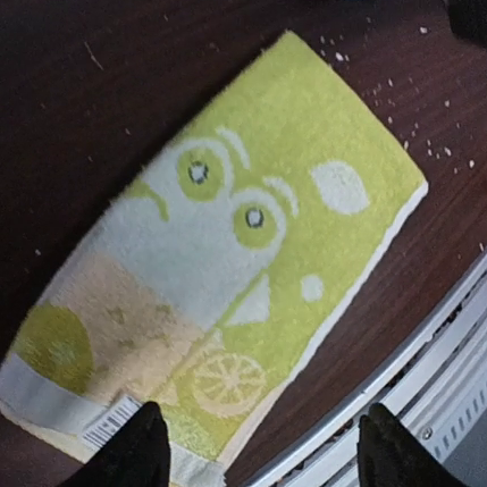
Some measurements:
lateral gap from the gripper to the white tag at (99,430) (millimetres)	left: 75
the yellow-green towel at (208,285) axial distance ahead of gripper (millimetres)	86
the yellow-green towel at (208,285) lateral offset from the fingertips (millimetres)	left: 26
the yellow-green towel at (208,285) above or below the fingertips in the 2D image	above
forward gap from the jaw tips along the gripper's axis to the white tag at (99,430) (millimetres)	33
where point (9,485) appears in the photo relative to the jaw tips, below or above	below
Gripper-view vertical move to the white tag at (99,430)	down
